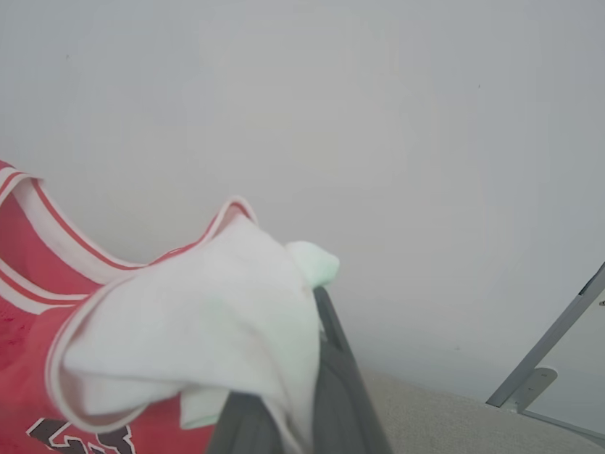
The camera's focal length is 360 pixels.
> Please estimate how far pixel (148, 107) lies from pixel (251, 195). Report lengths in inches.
7.7 inches
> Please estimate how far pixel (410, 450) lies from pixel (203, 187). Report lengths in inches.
18.3 inches
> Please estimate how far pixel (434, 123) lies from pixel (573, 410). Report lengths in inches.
27.1 inches
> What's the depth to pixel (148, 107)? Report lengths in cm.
52.0 centimeters
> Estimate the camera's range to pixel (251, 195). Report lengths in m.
0.567 meters
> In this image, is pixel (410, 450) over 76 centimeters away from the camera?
Nope
